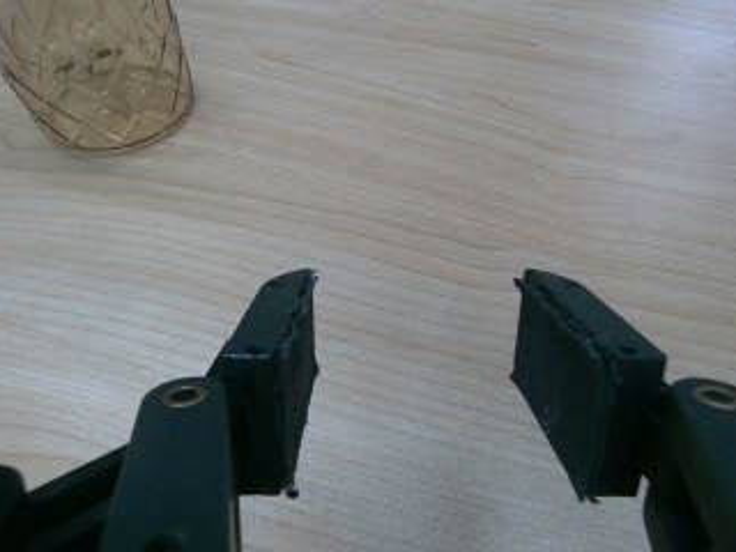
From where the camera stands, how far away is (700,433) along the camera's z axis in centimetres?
5.9

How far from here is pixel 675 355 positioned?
6.44 inches

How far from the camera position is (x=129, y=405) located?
15.4 cm

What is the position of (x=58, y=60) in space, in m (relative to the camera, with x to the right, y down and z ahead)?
(-0.118, -0.082, 0.190)

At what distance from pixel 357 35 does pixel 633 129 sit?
154mm

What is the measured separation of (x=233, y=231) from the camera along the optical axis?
195 mm

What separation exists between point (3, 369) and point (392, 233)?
13.9 cm

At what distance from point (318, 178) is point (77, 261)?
9.8cm

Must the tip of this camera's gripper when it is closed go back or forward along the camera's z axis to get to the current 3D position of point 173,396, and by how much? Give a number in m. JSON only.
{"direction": "back", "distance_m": 0.043}

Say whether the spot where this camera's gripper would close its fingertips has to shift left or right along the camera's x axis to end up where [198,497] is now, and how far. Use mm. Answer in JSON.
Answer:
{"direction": "left", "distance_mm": 28}

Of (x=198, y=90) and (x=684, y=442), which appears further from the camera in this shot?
(x=198, y=90)

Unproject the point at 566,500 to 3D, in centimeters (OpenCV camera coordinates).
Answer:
(5.5, 6.2, 13.7)

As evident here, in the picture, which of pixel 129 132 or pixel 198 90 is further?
pixel 198 90

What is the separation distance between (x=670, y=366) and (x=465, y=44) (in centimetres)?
20.0

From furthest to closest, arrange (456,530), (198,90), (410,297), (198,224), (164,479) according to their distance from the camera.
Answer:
(198,90) > (198,224) > (410,297) > (456,530) > (164,479)

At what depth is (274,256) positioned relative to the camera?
7.39 inches

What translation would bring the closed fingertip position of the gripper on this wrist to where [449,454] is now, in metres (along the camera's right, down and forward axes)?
(0.014, 0.045, 0.032)

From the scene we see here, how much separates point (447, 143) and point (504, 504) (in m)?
0.152

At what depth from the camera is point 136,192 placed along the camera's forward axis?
20.8 cm

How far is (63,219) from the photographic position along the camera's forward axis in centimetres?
19.9

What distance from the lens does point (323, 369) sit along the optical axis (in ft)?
0.528

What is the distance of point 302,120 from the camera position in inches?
9.27

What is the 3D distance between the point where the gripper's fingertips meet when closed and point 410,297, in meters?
0.065

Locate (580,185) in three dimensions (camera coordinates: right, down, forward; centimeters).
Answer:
(9.0, -3.9, 21.0)

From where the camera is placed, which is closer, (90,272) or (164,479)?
(164,479)

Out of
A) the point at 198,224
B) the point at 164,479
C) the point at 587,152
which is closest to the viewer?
the point at 164,479

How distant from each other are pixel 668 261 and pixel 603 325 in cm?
13.4
